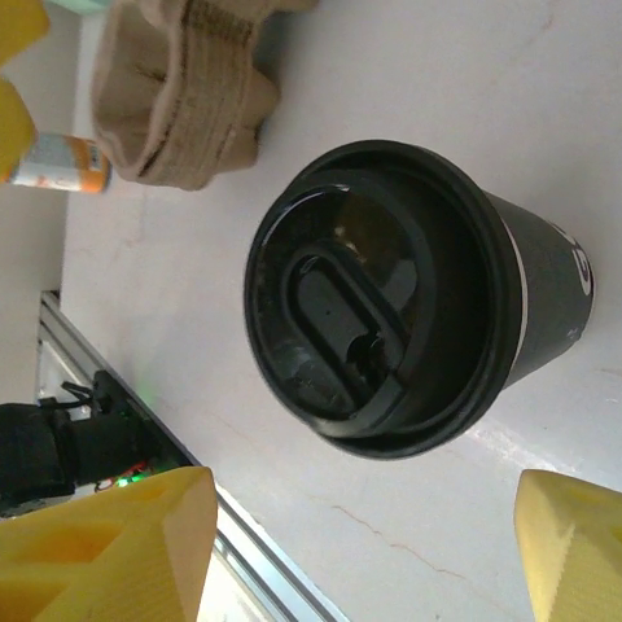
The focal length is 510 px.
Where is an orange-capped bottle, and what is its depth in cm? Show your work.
Pixel: (57, 161)
Endpoints: (56, 190), (62, 134)
Span in the image = √((62 - 56)² + (190 - 134)²) = 56 px
True span ≈ 5.4 cm
Distance from the camera = focal length · true span / span in the image = 510 · 5.4 / 56 = 49.2 cm
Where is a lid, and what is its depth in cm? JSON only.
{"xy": [381, 299], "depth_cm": 12.3}
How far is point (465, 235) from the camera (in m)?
0.12
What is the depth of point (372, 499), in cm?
29.9
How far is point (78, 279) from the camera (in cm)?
60.2
